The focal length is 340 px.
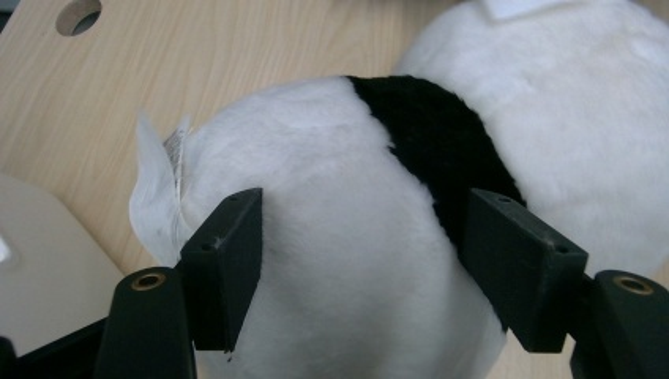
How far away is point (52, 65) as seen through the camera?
0.317 m

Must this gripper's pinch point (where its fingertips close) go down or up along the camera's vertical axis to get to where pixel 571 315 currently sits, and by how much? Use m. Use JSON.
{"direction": "down", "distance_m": 0.017}

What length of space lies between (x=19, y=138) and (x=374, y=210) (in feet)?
1.152

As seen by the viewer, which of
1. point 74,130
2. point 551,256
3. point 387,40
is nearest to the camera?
point 551,256

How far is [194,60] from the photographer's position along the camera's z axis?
0.288 m

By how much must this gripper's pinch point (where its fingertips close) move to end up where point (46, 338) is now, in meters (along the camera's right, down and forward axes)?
(-0.131, 0.055, 0.029)

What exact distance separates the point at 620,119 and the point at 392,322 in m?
0.111

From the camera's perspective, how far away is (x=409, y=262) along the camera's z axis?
0.311 ft

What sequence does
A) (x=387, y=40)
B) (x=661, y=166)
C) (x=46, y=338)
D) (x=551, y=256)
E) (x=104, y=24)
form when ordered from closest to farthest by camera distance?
(x=551, y=256), (x=661, y=166), (x=46, y=338), (x=387, y=40), (x=104, y=24)

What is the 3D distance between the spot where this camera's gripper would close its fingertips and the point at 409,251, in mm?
24

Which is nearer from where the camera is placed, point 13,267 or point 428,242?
point 428,242

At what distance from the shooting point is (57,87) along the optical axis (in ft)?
1.006

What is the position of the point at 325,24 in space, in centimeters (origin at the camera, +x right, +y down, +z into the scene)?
(-0.7, -13.4, 27.7)

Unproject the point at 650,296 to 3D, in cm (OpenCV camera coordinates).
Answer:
(5.6, 1.9, 6.0)

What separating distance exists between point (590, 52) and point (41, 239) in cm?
26.8

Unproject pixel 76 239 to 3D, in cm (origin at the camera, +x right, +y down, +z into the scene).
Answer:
(-16.6, 3.2, 21.8)

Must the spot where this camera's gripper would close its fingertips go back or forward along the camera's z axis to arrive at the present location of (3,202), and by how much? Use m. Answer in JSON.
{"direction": "forward", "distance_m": 0.076}

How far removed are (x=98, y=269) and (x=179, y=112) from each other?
0.425 ft

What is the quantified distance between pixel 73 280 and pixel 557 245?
21.2cm

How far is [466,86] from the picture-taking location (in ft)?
0.396

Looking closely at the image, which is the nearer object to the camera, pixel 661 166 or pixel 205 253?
pixel 205 253

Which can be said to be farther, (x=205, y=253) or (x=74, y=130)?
(x=74, y=130)

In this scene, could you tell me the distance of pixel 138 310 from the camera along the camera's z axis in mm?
57

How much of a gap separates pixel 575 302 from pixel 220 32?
0.313 meters

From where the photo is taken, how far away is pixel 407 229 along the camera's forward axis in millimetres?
96

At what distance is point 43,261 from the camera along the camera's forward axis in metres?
0.168

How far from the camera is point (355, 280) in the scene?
3.73 inches
